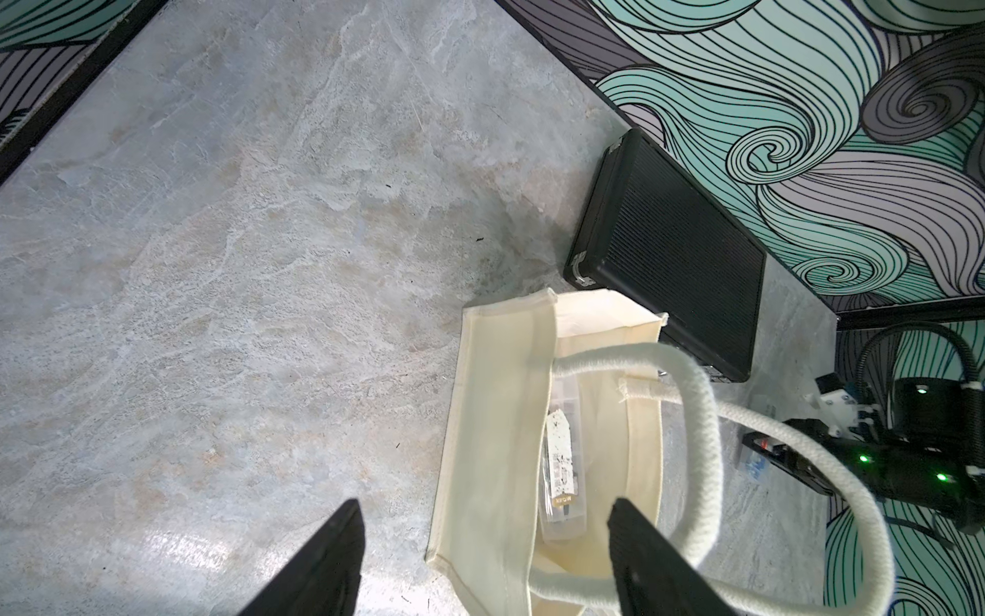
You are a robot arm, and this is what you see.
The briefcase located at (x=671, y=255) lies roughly 45 cm from the fingertips.
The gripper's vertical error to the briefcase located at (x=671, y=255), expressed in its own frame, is 5 cm down.
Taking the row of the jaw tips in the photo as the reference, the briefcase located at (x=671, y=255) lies above it.
